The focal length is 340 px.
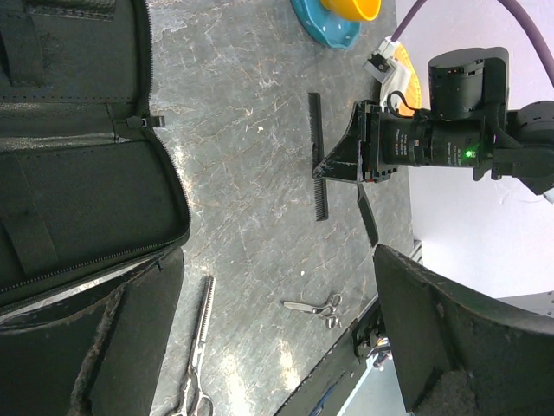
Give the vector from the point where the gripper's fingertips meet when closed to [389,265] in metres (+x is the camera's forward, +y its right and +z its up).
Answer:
(-0.021, 0.042, -0.003)

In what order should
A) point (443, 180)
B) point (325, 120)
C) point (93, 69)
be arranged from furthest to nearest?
point (443, 180) > point (325, 120) > point (93, 69)

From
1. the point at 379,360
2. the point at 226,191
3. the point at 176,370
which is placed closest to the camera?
the point at 176,370

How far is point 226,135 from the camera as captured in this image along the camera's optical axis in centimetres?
35.4

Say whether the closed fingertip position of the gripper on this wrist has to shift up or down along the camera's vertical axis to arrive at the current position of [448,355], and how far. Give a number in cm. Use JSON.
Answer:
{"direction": "down", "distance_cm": 1.7}

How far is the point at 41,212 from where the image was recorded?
0.212 m

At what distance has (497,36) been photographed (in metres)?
0.669

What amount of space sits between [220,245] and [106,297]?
265 mm

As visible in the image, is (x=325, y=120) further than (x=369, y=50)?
No

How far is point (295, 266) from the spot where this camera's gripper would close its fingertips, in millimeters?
314

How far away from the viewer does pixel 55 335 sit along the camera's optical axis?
0.065m

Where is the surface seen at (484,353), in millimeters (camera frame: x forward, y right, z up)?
(68, 41, -29)

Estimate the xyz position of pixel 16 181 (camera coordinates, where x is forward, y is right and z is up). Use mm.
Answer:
(205, -162, 17)

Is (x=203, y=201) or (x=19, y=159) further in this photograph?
(x=203, y=201)

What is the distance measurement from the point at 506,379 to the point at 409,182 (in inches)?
31.89

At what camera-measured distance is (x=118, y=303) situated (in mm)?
89

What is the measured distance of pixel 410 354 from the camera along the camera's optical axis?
0.107m

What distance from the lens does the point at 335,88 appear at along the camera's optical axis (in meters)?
0.526

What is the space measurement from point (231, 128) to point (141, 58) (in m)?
0.117

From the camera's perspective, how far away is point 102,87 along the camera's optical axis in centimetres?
24.4

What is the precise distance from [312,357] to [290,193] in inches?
9.62

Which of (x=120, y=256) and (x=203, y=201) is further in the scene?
(x=203, y=201)

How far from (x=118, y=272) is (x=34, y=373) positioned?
19.8 centimetres

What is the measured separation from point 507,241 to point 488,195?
0.378 feet

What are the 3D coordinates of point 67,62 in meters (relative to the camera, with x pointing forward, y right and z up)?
(0.223, -0.143, 0.097)

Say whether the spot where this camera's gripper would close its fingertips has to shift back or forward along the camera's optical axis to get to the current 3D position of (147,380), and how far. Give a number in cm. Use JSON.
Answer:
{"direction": "back", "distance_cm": 4.0}

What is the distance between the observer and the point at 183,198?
28.3 centimetres
